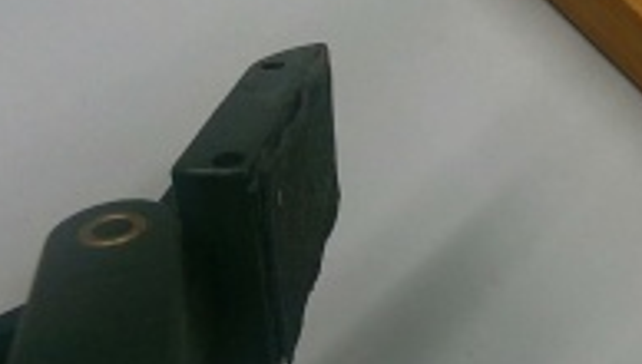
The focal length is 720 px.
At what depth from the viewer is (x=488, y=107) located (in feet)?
0.522

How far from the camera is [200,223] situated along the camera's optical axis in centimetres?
8.0

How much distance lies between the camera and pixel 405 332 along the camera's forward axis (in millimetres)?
142

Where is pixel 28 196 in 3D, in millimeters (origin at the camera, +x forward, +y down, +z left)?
(153, 2, 56)

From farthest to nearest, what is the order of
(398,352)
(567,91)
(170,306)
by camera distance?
1. (567,91)
2. (398,352)
3. (170,306)

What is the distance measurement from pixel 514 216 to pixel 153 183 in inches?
2.94

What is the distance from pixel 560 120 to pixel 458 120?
0.95 inches

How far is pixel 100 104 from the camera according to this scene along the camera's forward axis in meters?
0.160

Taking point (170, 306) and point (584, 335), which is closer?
point (170, 306)

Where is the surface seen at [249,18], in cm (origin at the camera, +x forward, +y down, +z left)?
(16.7, -3.8, 1.5)

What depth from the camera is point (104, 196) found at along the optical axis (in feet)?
0.500

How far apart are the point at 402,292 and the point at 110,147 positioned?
66mm

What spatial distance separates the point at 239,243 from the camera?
0.263 feet

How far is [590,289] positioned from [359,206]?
0.051 metres

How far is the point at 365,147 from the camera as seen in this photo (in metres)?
0.156

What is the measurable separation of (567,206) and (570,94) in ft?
0.093

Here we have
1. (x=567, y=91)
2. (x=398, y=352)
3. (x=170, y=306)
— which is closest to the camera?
(x=170, y=306)

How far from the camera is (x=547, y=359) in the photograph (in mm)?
139

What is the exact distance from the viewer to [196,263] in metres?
0.082

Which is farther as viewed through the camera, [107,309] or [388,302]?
[388,302]

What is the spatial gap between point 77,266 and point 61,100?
3.71 inches

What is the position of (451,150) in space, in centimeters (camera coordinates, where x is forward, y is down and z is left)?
(15.5, -0.7, -2.9)
